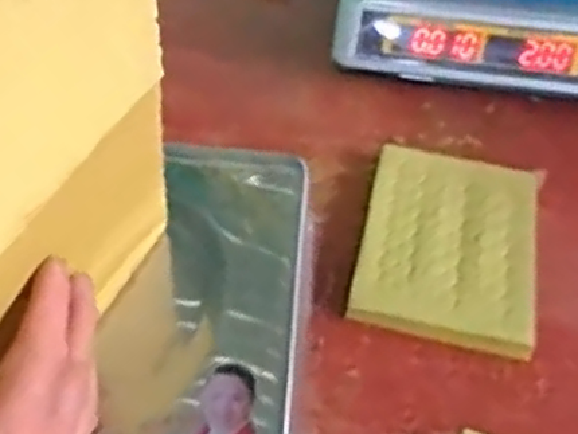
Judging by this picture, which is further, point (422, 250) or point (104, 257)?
point (422, 250)

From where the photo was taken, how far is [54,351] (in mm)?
335

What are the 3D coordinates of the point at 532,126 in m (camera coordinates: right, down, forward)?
(0.197, -0.075, 0.709)

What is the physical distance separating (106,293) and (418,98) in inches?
14.80

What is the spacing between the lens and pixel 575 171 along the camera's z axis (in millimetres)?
677

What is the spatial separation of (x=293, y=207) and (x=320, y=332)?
0.360 feet

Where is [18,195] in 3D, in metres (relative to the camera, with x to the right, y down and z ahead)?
(-0.107, -0.008, 0.324)

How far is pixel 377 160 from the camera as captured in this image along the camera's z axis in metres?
0.66

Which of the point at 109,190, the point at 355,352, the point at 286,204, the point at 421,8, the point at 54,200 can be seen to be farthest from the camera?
the point at 421,8

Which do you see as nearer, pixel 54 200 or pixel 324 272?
pixel 54 200

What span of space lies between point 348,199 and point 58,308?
331mm

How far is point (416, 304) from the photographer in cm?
56.4

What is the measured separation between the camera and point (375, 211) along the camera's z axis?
0.63 meters

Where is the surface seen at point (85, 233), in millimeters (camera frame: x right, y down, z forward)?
(-95, 8, 389)

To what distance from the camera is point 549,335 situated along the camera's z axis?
569mm

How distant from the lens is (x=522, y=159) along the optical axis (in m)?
0.68

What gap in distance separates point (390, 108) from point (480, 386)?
25.6 cm

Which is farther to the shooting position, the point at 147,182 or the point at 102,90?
the point at 147,182

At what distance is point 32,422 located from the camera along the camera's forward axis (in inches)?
12.30

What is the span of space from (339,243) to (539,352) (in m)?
0.15

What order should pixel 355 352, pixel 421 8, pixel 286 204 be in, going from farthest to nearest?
pixel 421 8
pixel 355 352
pixel 286 204

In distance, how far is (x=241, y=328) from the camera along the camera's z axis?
1.540ft

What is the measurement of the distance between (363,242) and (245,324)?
16.0cm
